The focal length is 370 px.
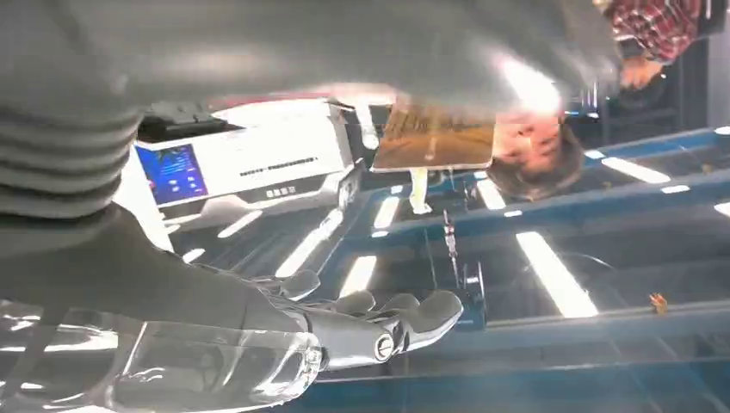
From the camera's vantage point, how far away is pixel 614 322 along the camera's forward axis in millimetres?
2173

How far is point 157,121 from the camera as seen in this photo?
1144 mm

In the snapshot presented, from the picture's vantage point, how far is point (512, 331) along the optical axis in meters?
2.29
